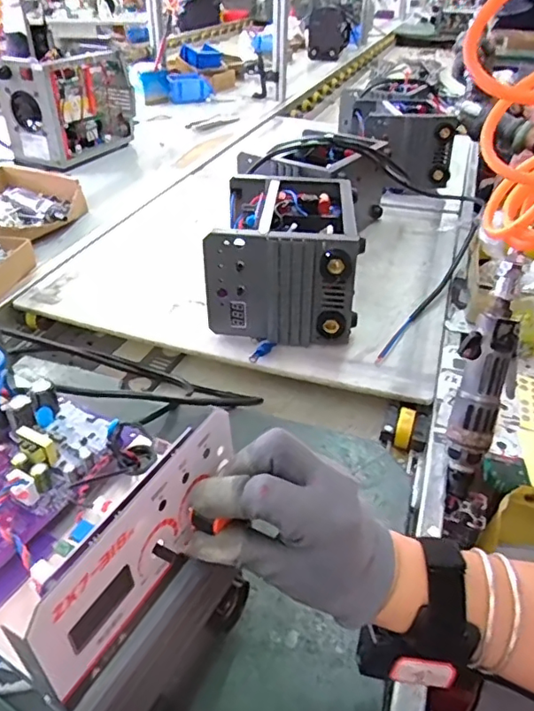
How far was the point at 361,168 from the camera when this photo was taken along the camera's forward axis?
3.104ft

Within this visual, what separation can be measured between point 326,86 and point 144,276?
129.9 cm

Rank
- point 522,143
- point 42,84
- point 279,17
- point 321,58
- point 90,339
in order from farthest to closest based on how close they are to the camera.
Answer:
point 321,58 → point 279,17 → point 522,143 → point 42,84 → point 90,339

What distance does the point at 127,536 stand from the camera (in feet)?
0.872

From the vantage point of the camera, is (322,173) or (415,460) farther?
(322,173)

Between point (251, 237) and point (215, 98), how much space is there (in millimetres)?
1379

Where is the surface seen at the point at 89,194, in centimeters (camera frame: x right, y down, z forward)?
(-40.4, -36.9, 123.2)

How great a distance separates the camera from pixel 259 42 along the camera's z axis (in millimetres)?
2389

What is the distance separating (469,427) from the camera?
517mm

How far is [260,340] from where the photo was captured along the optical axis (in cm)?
73.3

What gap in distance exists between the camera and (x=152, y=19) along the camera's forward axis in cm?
178.5

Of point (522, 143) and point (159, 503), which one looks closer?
point (159, 503)

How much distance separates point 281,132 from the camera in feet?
5.948

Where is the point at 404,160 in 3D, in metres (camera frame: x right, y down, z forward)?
(0.297, -0.423, 1.165)

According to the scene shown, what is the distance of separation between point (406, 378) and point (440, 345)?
9.0cm

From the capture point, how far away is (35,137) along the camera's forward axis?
1.192m

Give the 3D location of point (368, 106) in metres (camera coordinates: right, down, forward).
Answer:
(0.237, -0.582, 1.250)

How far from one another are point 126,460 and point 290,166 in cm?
63.2

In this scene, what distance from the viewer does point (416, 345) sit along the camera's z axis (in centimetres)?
73.3

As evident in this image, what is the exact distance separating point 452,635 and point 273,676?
0.500 feet

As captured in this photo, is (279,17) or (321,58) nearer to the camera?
(279,17)

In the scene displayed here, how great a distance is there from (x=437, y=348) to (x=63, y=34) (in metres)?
1.944

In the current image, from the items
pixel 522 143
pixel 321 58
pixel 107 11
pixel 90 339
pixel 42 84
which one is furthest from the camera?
pixel 321 58
